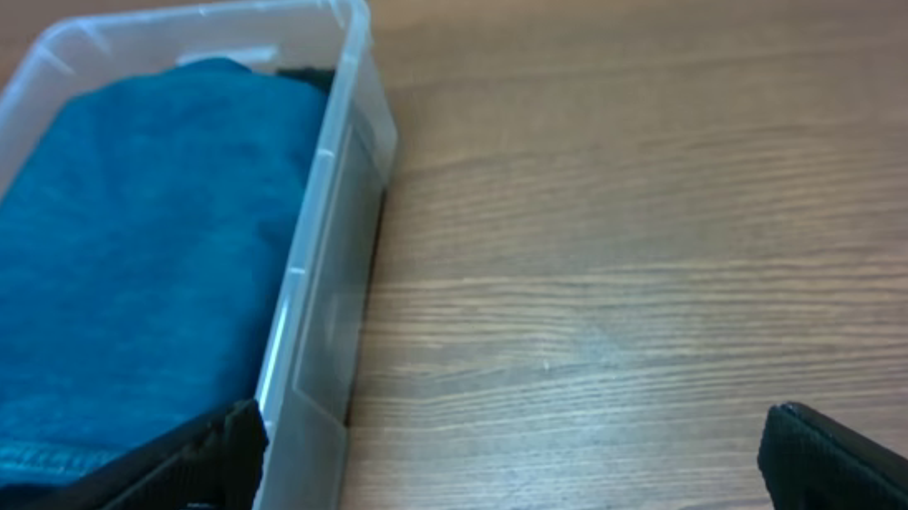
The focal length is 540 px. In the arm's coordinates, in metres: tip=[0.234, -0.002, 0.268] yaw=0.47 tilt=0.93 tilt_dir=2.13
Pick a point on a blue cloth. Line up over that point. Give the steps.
Blue cloth: at (143, 221)
Going straight down, the gripper lands at: (565, 495)
Gap right in the picture: about -0.274 m
Gap up in the picture: about 0.161 m
Picture right, in the arm's axes = (cos(yaw), sin(yaw)) = (cos(0.47), sin(0.47)) = (0.892, 0.453)
Picture up, in the arm's axes = (-sin(yaw), cos(yaw)) = (-0.453, 0.892)
Move = gap right * picture right + gap up * picture up = -0.274 * (0.892, 0.453) + 0.161 * (-0.453, 0.892) = (-0.317, 0.019) m
Target = tip + move = (0.234, -0.002) + (-0.317, 0.019) = (-0.083, 0.017) m
Length of the move = sqrt((-0.317)^2 + 0.019^2) = 0.318 m
Lined up before moving (within 0.02 m)? 0.318 >= 0.02, so no
